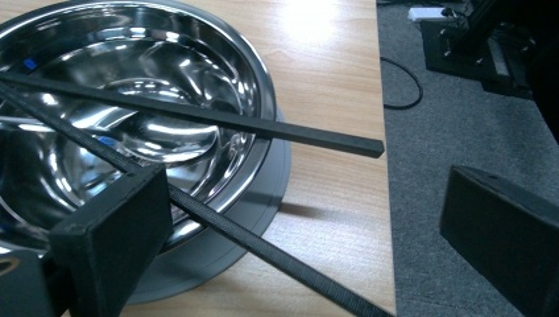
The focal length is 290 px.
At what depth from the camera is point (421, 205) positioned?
0.883 meters

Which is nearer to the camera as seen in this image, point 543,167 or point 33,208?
point 33,208

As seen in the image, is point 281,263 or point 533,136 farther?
point 533,136

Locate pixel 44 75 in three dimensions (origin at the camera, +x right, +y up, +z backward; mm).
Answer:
(-118, 41, -143)

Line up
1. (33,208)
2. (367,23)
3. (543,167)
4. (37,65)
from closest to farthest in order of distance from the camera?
(33,208) < (37,65) < (367,23) < (543,167)

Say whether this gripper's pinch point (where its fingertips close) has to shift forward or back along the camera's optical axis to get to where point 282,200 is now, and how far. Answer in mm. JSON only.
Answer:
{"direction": "forward", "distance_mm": 48}

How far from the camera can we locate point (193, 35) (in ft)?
0.507

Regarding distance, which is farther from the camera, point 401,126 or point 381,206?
point 401,126

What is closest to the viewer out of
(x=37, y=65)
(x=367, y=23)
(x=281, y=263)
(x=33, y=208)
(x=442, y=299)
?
(x=281, y=263)

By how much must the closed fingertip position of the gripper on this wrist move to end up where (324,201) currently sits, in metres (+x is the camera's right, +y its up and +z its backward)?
(0.017, -0.018, -0.051)

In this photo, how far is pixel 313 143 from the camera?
115 mm

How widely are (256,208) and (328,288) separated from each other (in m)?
0.074

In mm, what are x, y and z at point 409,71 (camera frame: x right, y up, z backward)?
(528, 348, -1156)

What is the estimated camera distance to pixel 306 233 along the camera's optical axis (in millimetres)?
153

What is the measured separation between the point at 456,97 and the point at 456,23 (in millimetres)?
449

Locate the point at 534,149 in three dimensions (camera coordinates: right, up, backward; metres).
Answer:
(0.937, 0.030, -1.043)

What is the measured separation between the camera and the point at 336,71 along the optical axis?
213 mm

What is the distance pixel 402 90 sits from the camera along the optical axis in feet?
3.617

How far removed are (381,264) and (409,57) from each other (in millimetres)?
1251

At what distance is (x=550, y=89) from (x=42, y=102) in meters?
1.368

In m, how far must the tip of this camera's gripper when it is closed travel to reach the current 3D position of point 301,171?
0.058

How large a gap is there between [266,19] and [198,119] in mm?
154

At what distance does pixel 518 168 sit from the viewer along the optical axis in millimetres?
994

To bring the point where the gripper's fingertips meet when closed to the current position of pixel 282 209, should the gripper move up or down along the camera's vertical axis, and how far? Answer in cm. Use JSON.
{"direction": "down", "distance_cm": 2.2}

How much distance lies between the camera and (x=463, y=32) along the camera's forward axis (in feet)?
3.943

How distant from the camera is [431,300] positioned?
757mm

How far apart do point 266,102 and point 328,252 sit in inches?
3.29
